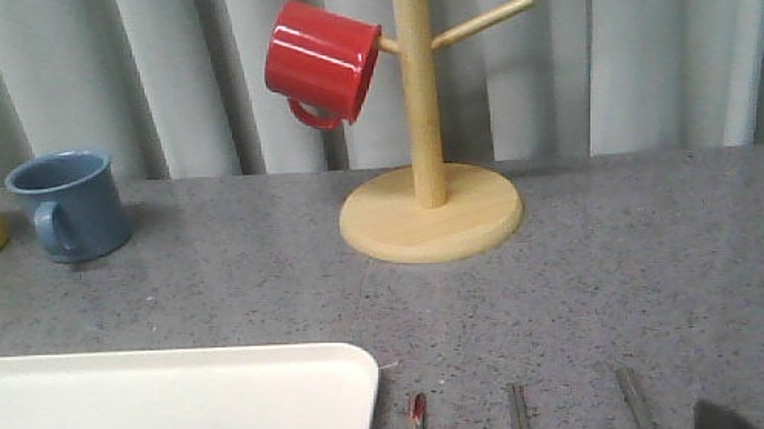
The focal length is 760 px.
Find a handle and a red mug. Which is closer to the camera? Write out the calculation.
Handle: pixel (415, 406), depth ≈ 42.9 cm
Red mug: pixel (320, 63), depth ≈ 51.5 cm
Depths: 42.9 < 51.5
Answer: handle
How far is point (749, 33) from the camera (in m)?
0.63
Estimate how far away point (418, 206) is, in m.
0.61
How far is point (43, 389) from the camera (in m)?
0.46
